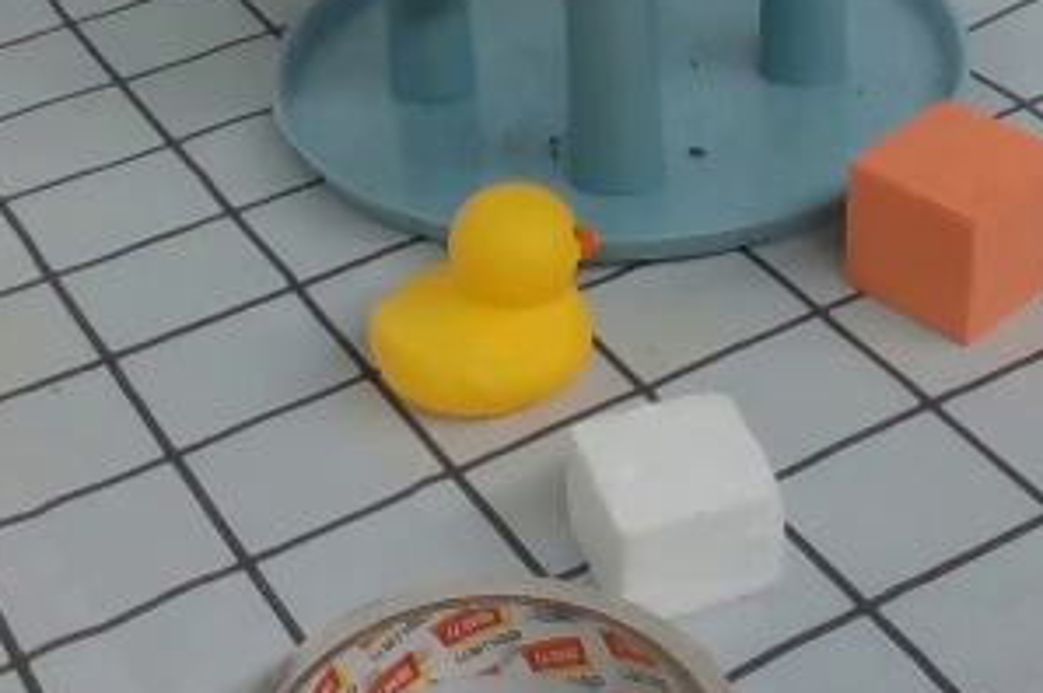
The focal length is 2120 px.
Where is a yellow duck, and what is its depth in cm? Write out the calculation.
Position in the image: (484, 337)
Opposite edges: (417, 407), (575, 229)
Span in pixels = √((575 − 417)² + (407 − 229)²) = 238 px
Physical span ≈ 5.4 cm
Depth = focal length × physical span ÷ span in pixels = 2120 × 5.4 ÷ 238 = 48.1 cm
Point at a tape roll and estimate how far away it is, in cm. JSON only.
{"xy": [537, 628], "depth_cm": 41.1}
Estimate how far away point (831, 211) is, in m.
0.540
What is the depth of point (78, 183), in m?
0.585
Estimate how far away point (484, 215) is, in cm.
47.8
